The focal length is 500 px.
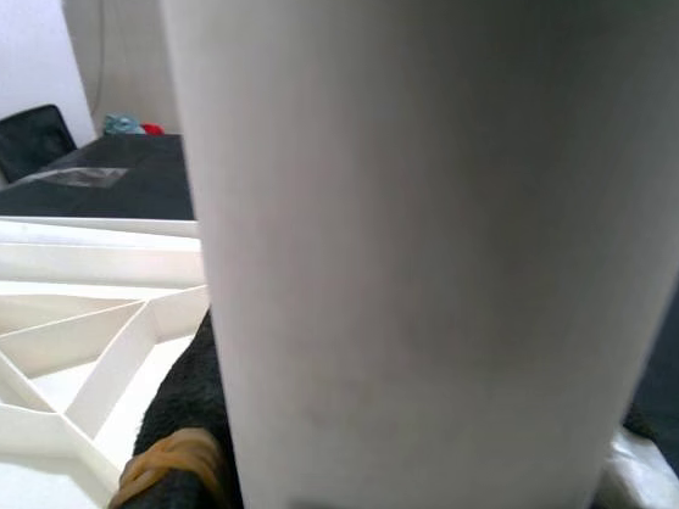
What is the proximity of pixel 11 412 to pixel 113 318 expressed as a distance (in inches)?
2.49

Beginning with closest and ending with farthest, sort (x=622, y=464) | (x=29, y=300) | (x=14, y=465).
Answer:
(x=622, y=464) < (x=14, y=465) < (x=29, y=300)

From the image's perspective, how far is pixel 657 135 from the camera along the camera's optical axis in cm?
5.0

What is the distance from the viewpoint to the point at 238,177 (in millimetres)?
55

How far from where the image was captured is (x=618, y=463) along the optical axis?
2.71 inches

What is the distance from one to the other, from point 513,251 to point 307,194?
2.2cm

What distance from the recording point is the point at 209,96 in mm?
54

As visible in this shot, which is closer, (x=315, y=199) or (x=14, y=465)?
(x=315, y=199)

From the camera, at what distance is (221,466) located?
0.066 m

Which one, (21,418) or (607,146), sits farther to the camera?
(21,418)

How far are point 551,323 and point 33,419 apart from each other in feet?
0.711

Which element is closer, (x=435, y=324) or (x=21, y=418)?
(x=435, y=324)

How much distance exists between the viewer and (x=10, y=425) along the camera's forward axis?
19.8cm

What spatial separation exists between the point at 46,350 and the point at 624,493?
263 millimetres

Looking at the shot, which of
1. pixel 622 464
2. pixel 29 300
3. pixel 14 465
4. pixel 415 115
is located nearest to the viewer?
pixel 415 115

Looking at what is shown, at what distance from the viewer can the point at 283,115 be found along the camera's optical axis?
5.0cm

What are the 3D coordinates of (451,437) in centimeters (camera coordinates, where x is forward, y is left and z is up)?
(6.1, -1.4, -2.3)

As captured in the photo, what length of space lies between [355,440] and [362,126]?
4.0 cm

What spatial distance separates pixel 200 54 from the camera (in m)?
0.052

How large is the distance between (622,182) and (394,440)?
0.130 ft

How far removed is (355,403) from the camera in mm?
61

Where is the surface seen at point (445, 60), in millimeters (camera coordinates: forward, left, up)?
(46, -10, 18)

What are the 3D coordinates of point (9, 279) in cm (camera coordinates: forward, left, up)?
(31.6, 22.1, -1.7)
